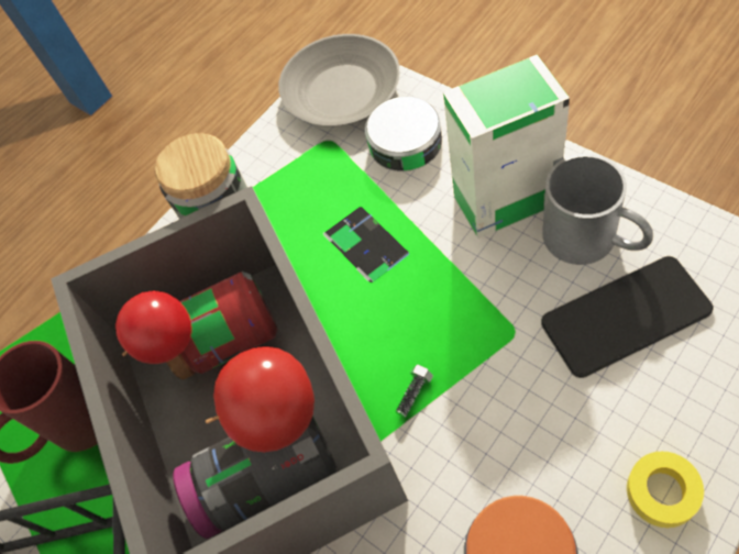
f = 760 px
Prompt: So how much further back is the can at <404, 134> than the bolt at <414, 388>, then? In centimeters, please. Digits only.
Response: 12.7

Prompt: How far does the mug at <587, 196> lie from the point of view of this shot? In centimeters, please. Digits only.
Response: 77.8

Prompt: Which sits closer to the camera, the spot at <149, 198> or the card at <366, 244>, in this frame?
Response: card at <366, 244>

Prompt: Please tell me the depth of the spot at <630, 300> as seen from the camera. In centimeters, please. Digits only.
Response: 72.7

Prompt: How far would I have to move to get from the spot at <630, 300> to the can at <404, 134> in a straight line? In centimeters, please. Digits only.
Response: 30.0

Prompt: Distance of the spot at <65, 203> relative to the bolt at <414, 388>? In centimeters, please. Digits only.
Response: 148.3

